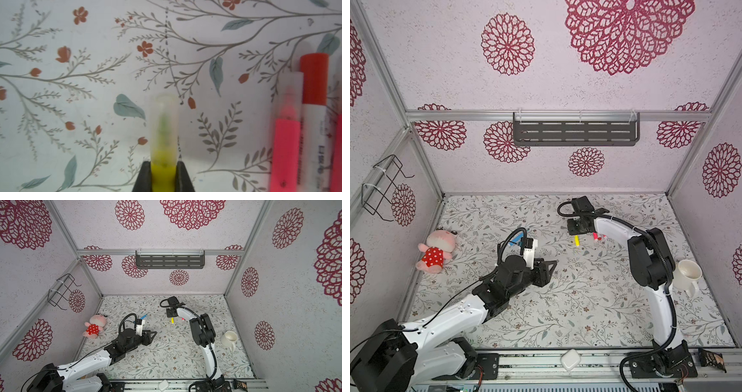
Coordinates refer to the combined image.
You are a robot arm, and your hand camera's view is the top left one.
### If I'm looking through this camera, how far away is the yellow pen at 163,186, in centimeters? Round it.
Approximately 7 cm.

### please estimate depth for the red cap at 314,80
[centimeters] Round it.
Depth: 11 cm.

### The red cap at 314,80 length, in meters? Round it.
around 0.04 m

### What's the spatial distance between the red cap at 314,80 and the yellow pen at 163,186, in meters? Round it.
My estimate is 0.13 m.

